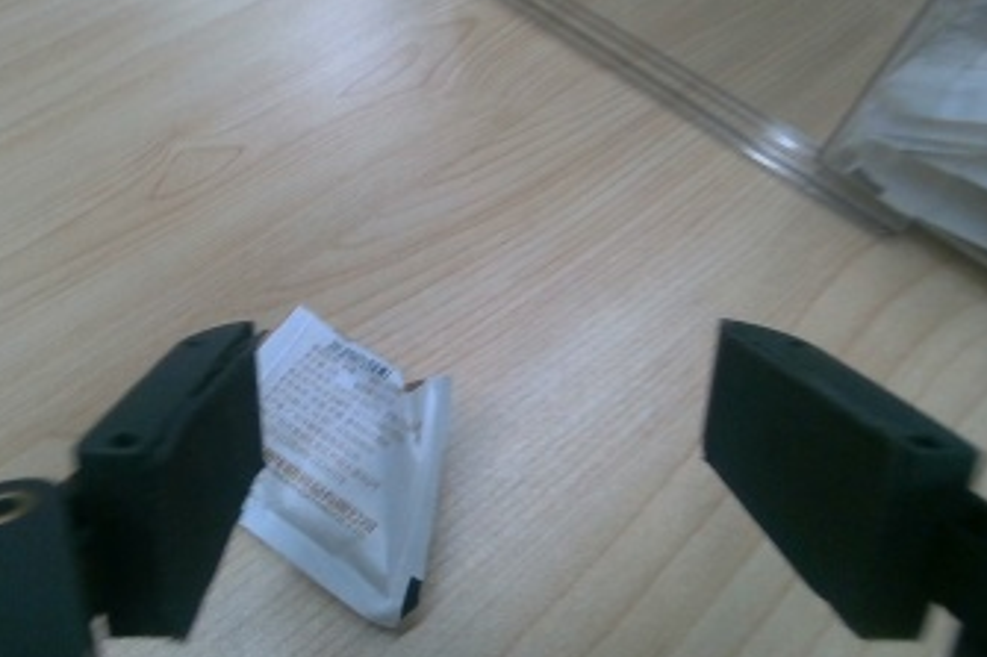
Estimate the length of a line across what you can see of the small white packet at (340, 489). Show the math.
Real span ≈ 5.3 cm
Opposite edges: (328, 589), (358, 347)
Span in the image = √((358 - 328)² + (589 - 347)²) = 244 px
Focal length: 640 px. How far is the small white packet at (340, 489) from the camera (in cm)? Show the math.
Depth = focal length · real span / span in the image = 640 · 5.3 / 244 = 13.9 cm
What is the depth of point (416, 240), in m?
0.178
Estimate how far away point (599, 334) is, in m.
0.162
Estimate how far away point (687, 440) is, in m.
0.148
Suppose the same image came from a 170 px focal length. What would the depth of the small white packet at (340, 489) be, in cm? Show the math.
Depth = focal length · real span / span in the image = 170 · 5.3 / 244 = 3.7 cm
